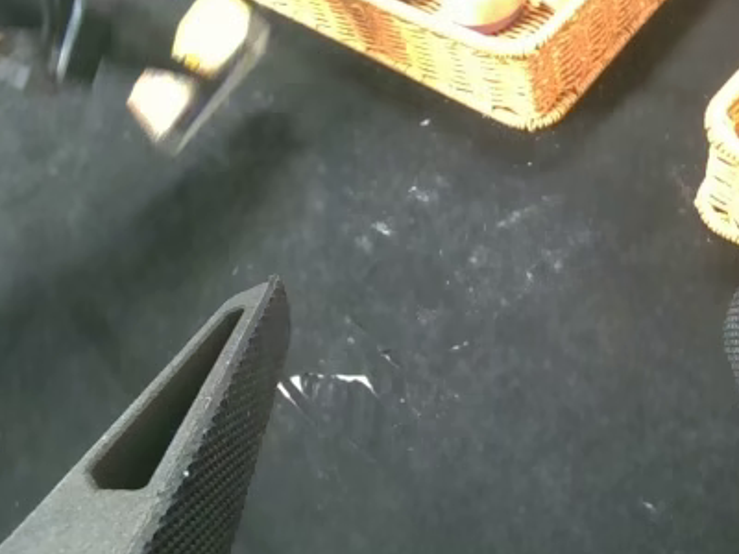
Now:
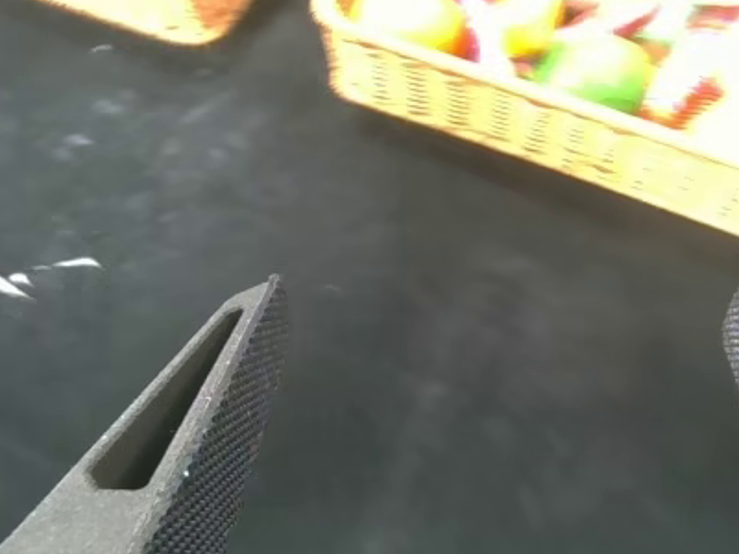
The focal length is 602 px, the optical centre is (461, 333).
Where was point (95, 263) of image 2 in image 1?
[369, 383]
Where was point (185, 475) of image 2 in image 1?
on the gripper
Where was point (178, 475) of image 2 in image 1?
on the gripper
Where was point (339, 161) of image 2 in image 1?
[682, 314]
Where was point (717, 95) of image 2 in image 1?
out of view
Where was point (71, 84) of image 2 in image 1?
[386, 161]
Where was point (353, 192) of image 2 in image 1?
[697, 364]
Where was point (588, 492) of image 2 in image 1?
out of view
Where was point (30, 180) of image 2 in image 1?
[328, 268]
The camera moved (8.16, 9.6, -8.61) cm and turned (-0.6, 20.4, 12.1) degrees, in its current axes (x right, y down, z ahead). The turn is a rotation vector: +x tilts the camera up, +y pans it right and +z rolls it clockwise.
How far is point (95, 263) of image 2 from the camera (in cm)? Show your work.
In image 1: (369, 383)
Lens distortion: small
With the camera's turn undone = (369, 383) rotated by (0.6, -20.4, -12.1) degrees = (143, 428)
Parallax in y = 428 - 263 = 165 px
Pixels from centre = 428 - 333 = 95 px
Depth = (focal length * move down - pixels from centre * move ahead) / parallax = (602 * 9.6 - 95 * (-8.61)) / 165 = (5779.2 - (-817.95)) / 165 = 6597.15 / 165 = 40.0 cm
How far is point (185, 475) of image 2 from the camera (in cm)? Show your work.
In image 1: it moves with the camera, so can't triangulate
Depth ~ 8.1 cm
